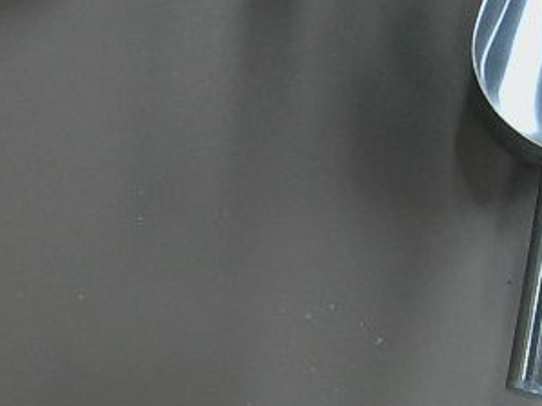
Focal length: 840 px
### Calculate the distance from point [256, 133] to point [40, 19]. Use mm. Digits only.
116

### Calculate the distance from point [405, 133] to point [481, 361]. Use mm. Digits only.
108

### What's the camera depth reading for point [481, 361]? Use mm. Digits only.
367

### Give the depth of point [231, 33] relative to the camera. Use mm. Digits only.
395

### Camera-to-point [40, 19] range? Use mm. Digits only.
398

### Distance of point [256, 133] from the lens? Use mm. Digits only.
386

### Point [193, 367] is how far from the camera? Use mm. Digits only.
369

### For this image, determine the depth of point [405, 133]. Use mm. Digits only.
385

